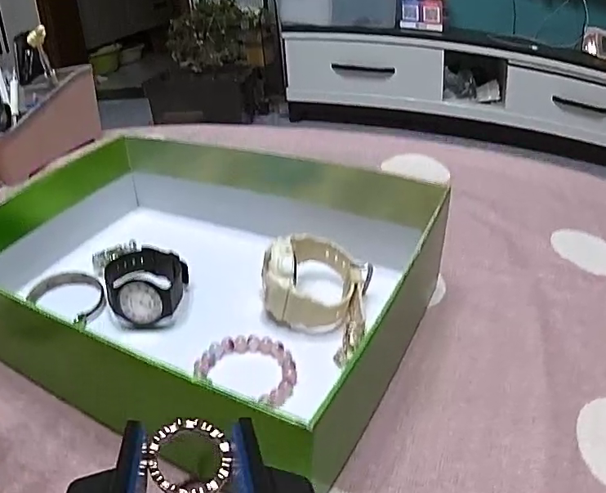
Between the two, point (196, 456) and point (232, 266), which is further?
point (232, 266)

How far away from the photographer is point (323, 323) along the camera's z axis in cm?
29.5

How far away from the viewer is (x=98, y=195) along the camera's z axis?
39.4 centimetres

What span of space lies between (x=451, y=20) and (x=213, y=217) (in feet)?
6.173

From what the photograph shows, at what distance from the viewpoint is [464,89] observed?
178.9cm

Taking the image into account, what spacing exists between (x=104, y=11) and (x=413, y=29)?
2.242m

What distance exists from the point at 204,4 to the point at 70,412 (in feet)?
6.636

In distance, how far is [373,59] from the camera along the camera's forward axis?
5.785ft

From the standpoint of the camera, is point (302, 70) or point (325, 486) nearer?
point (325, 486)

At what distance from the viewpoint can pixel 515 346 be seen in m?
0.291

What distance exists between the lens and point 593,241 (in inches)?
15.77

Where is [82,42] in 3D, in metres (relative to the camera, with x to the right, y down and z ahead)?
(-1.245, -1.261, 2.630)

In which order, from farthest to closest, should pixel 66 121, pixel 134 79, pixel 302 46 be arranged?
pixel 134 79 > pixel 302 46 > pixel 66 121

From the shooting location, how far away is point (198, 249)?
37.9 centimetres

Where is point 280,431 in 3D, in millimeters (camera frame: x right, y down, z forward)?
(-6, 61, 159)

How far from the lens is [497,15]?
1.822 m

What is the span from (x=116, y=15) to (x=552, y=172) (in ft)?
11.088

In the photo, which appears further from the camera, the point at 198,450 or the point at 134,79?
the point at 134,79

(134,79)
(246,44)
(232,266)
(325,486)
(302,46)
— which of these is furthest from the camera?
(134,79)

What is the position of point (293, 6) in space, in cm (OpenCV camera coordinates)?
(0.4, -90.0, 174.9)

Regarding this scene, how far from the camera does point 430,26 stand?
68.23 inches

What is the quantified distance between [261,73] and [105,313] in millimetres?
1857

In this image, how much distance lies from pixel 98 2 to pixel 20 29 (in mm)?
679
